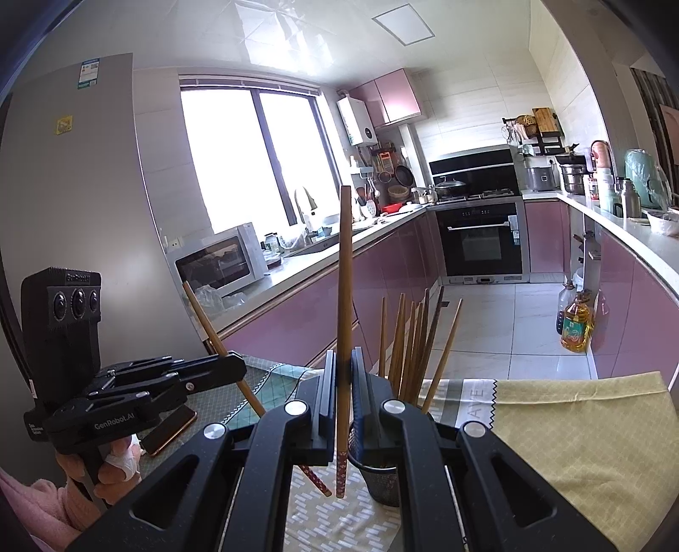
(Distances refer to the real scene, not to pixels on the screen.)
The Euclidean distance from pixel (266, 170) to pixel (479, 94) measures 219 cm.
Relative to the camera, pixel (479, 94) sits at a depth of 174 cm.
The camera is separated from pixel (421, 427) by 7 cm.
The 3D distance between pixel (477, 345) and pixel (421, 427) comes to 165 cm.
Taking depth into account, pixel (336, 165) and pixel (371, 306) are 154 cm apart.
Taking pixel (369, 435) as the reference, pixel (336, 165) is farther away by 220 cm.
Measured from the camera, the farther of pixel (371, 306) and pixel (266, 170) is pixel (266, 170).
